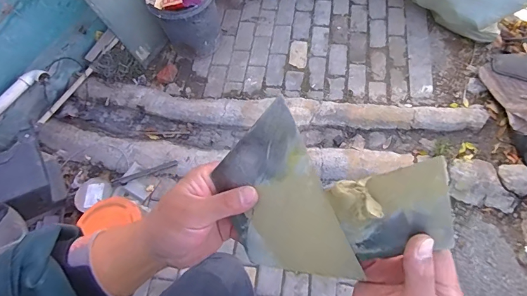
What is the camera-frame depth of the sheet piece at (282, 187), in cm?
34.0
